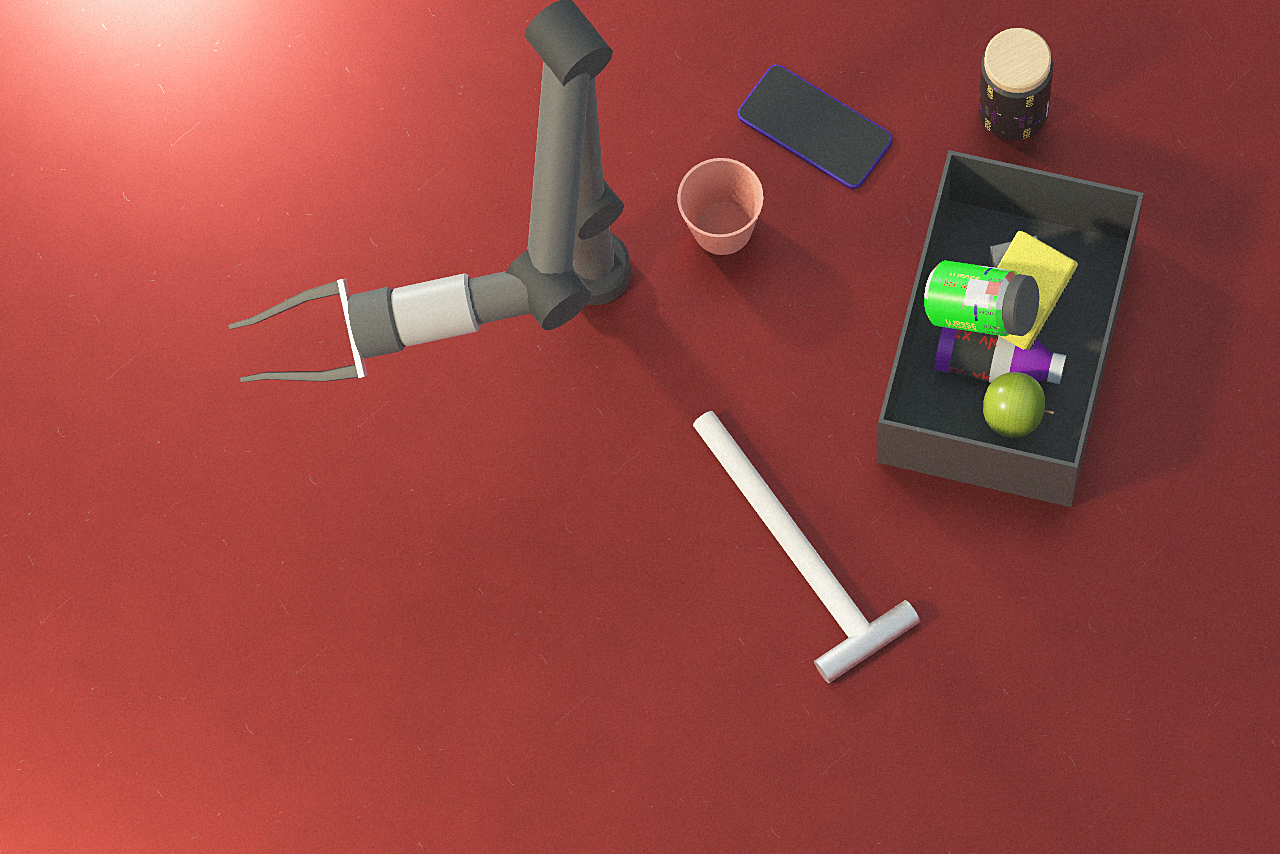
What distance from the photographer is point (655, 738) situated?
13.348 ft

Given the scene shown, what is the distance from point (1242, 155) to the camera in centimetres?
424.9

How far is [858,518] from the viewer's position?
13.569 ft

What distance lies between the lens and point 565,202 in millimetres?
3757

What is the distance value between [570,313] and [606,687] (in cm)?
46.3

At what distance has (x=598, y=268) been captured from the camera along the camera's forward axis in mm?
4174

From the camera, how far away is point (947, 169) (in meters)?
4.13

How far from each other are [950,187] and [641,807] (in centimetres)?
71.7

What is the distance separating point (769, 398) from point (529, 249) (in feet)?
1.59

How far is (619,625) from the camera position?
411.0 centimetres

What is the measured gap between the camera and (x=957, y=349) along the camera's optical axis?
13.554 feet

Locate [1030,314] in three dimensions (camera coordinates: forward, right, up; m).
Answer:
(4.060, 0.386, 0.111)

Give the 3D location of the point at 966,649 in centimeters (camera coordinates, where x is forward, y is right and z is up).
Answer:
(408.4, 32.5, -22.1)

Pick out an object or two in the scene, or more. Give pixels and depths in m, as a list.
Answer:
- jar [981,299]: 4.038 m

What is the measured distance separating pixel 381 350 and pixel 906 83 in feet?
2.53
